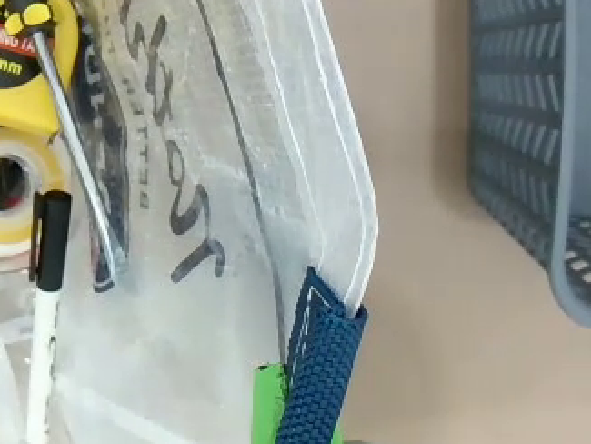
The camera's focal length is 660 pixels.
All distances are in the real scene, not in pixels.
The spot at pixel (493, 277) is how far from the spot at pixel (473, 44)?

Around 11.5 cm.

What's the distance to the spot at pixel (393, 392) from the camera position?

Estimated at 33.6 cm.

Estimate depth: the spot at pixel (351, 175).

Roughly 11.6 cm from the viewpoint.

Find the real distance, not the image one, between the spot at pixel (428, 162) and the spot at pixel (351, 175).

Looks like 21.1 cm.

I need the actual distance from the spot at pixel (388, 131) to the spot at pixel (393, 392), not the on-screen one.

My estimate is 13.2 cm.

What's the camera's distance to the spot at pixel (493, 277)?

32.9 cm or so.

